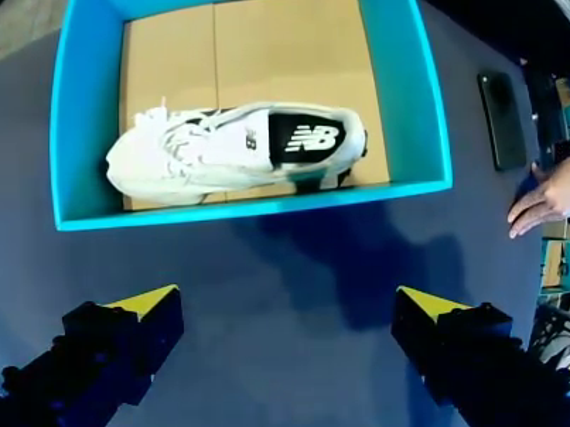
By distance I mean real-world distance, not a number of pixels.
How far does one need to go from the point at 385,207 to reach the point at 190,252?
10.25 inches

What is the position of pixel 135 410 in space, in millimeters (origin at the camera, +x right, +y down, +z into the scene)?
(-262, 357, 392)

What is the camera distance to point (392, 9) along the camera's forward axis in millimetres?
257

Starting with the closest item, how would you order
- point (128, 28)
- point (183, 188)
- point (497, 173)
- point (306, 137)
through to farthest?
point (306, 137), point (183, 188), point (128, 28), point (497, 173)

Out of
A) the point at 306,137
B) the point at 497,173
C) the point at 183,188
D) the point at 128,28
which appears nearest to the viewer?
the point at 306,137

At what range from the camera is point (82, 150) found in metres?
0.266

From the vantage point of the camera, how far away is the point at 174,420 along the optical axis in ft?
1.296

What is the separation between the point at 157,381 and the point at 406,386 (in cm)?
39.7

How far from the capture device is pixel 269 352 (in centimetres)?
38.7

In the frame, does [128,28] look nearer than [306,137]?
No

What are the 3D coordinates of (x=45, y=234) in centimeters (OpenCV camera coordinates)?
(-38.1, 4.4, 36.3)

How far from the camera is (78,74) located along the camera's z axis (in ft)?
0.802

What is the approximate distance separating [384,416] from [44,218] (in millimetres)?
644

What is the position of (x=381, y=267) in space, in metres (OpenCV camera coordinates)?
(0.128, 0.075, 0.382)

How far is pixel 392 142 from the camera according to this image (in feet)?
1.109

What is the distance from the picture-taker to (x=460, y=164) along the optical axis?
374mm

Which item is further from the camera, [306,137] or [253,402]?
[253,402]

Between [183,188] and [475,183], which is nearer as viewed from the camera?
[183,188]

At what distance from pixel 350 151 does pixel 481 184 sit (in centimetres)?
27.4

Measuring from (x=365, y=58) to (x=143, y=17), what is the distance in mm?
333

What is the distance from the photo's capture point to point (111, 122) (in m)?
0.330

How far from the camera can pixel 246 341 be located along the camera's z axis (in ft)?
1.260

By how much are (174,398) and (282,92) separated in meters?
0.488
